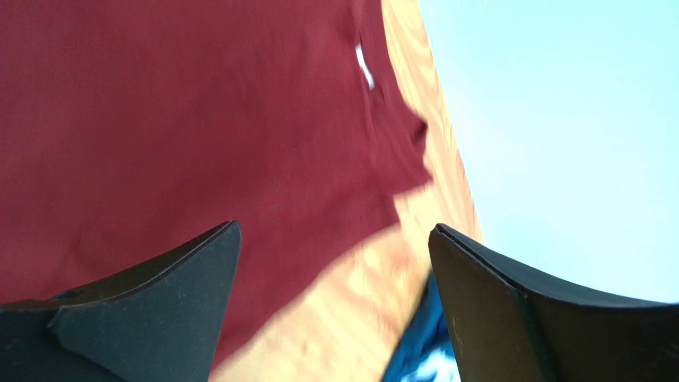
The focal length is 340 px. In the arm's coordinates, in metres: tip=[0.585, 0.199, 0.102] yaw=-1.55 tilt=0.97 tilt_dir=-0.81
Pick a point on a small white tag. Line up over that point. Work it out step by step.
Small white tag: pixel (363, 63)
Going straight down, the gripper lands at: (239, 194)
Error right in the image ~ 0.106 m
Error up in the image ~ 0.075 m
Image right, in the arm's axes = (cos(yaw), sin(yaw)) = (cos(-1.55), sin(-1.55)) = (0.021, -1.000)
Image up, in the arm's axes = (-sin(yaw), cos(yaw)) = (1.000, 0.021)
Move = error right * image right + error up * image up = 0.106 * (0.021, -1.000) + 0.075 * (1.000, 0.021) = (0.077, -0.104) m
Target = tip + move = (0.585, 0.199) + (0.077, -0.104) = (0.662, 0.095) m
Distance to move = sqrt(0.077**2 + (-0.104)**2) = 0.129 m
Lined up already (within 0.02 m)? 0.129 >= 0.02, so no
